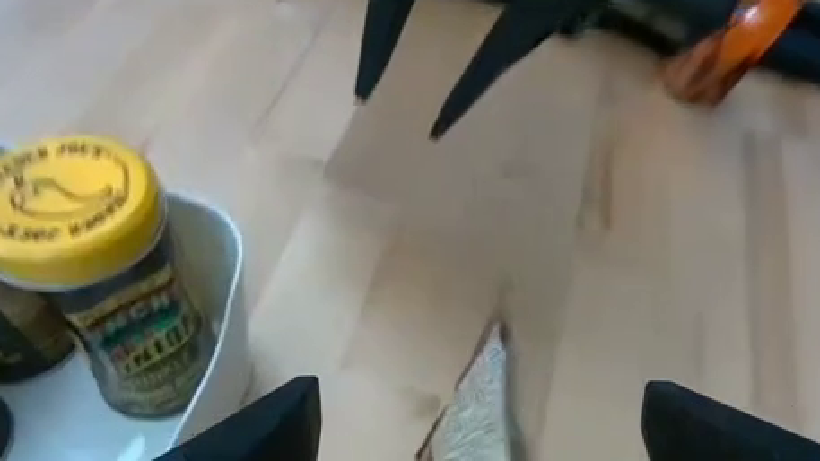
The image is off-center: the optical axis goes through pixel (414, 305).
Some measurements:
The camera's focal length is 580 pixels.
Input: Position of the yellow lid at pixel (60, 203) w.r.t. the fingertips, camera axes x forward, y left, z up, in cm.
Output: (4.3, 10.4, 4.6)
